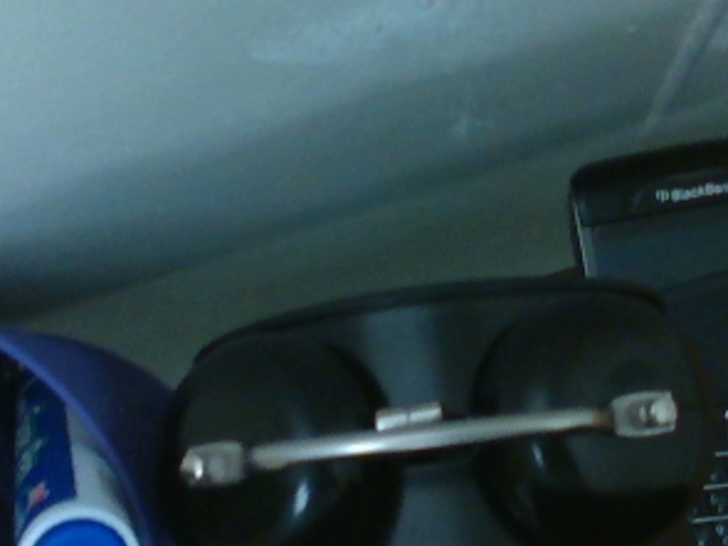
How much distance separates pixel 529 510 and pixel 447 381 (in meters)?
0.028

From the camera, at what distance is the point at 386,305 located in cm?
25.6

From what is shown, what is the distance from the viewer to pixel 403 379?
0.254 metres

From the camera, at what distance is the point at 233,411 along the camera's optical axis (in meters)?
0.238

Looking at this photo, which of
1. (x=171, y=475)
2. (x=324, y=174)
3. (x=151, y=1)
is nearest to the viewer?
(x=151, y=1)

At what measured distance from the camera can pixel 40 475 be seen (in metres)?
0.231

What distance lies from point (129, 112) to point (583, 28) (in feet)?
0.280

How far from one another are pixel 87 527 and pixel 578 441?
2.97 inches

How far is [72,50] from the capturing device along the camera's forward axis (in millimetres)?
201

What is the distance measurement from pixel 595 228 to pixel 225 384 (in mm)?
123

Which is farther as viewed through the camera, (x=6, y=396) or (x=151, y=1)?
(x=6, y=396)

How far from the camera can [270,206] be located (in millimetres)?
328

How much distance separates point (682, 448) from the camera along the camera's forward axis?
0.237 metres

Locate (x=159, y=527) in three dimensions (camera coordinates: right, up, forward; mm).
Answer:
(-34, -42, 249)

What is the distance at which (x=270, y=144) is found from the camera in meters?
0.278

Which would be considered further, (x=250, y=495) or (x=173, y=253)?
(x=173, y=253)

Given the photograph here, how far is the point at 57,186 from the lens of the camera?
0.261 meters

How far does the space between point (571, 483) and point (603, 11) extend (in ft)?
0.275

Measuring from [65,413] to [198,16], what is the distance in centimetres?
9.3

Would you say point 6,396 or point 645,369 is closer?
point 645,369

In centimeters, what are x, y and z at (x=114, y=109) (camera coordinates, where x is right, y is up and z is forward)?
(-3.8, 2.5, 23.1)

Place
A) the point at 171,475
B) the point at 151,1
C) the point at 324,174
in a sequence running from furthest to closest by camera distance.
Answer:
1. the point at 324,174
2. the point at 171,475
3. the point at 151,1

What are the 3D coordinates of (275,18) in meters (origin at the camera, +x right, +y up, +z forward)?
(-0.013, 0.036, 0.212)
